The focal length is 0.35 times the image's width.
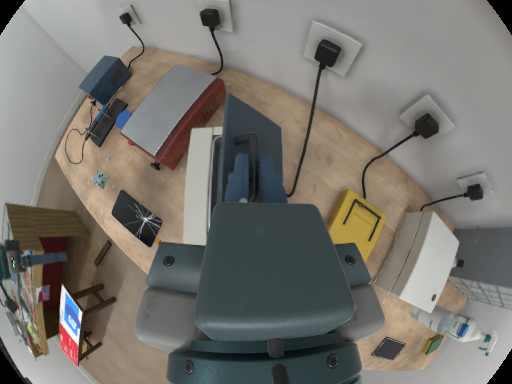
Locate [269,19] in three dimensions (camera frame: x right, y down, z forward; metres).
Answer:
(0.024, -0.304, 0.215)

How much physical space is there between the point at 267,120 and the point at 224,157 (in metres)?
0.097

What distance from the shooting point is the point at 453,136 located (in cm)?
17.5

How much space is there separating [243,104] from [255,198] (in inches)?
4.39

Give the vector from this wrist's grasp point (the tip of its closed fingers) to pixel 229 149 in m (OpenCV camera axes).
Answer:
(-0.023, -0.012, 0.000)

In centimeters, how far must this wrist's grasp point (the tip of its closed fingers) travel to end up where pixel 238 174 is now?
4.4

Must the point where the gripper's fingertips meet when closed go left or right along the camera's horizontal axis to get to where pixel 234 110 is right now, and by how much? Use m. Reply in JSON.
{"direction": "left", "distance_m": 0.020}

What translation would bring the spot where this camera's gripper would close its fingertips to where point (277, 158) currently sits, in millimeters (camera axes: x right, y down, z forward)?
(30, -15, 65)

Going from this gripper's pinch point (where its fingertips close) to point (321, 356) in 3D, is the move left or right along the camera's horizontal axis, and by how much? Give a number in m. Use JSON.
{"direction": "right", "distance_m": 0.016}

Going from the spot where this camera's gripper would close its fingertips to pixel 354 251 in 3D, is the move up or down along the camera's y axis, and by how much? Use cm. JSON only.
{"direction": "down", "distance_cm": 5.2}

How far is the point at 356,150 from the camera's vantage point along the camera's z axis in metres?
0.366

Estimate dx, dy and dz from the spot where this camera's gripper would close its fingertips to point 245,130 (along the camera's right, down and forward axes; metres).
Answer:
(-0.009, -0.038, 0.020)

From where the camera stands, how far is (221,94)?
346 millimetres

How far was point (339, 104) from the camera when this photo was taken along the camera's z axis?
33.3cm

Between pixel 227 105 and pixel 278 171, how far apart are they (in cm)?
10.5

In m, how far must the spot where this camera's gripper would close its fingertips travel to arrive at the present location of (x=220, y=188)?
0.039

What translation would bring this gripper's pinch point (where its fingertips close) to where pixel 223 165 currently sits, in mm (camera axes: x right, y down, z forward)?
(-27, 4, -7)

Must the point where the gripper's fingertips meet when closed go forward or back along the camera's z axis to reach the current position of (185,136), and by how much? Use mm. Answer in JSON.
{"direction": "forward", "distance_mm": 157}

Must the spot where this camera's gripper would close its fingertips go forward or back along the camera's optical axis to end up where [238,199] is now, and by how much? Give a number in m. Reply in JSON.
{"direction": "back", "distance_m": 0.063}

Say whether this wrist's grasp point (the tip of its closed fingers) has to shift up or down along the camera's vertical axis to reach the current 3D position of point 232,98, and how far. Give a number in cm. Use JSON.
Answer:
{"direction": "up", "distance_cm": 7.1}
